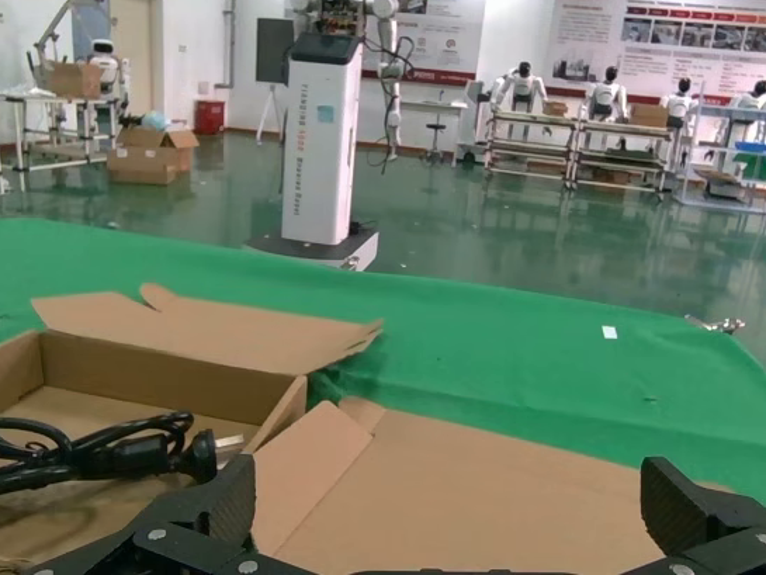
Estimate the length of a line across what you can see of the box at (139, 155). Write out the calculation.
Real span ≈ 72.2 cm
Edge pixels: (109, 153), (192, 159)
Span in pixels = √((192 − 109)² + (159 − 153)²) = 83 px
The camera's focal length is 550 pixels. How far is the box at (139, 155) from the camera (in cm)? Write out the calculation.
Depth = focal length × real span ÷ span in pixels = 550 × 72.2 ÷ 83 = 478.4 cm
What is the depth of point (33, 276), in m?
0.713
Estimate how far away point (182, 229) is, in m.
3.610
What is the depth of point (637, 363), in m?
0.625
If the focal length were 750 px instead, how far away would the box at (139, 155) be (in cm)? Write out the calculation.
Depth = focal length × real span ÷ span in pixels = 750 × 72.2 ÷ 83 = 652.4 cm
